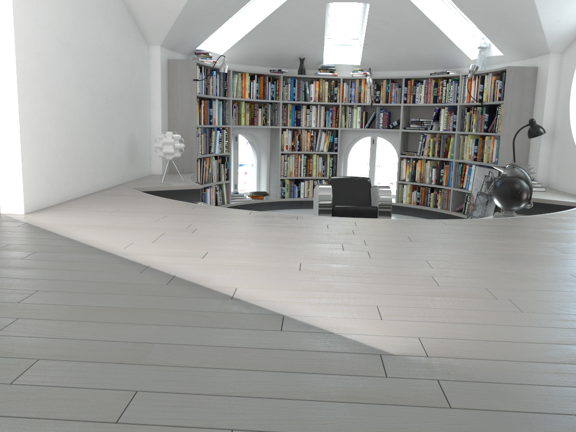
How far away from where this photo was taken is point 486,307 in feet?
6.03

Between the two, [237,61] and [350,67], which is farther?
[350,67]

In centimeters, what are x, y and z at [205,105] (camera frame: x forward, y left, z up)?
(644, 107, 124)

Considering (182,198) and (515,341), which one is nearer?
(515,341)

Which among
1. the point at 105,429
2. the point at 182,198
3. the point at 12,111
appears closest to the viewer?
the point at 105,429

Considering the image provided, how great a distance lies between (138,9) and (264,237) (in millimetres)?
3344

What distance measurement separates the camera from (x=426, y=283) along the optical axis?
211 cm

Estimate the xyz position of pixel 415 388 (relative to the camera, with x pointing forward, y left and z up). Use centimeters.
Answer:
(126, -32, -47)

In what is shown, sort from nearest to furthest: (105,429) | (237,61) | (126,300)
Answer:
(105,429)
(126,300)
(237,61)

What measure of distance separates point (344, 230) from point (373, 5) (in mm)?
4522

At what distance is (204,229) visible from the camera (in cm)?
303

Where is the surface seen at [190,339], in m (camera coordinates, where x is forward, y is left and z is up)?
(1.51, 0.29, -0.42)

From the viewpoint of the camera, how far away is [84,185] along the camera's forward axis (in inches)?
165

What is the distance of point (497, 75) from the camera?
618 cm

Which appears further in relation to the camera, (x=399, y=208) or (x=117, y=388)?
(x=399, y=208)

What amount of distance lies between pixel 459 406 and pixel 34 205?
317cm

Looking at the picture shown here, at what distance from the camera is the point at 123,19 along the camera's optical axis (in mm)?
4910

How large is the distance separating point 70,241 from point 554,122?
5176mm

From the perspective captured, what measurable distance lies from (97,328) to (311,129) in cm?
641

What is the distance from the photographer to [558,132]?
216 inches

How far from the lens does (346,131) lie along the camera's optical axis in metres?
8.05

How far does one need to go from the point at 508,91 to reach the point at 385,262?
4.29 m

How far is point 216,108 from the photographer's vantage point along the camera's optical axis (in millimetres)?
6725
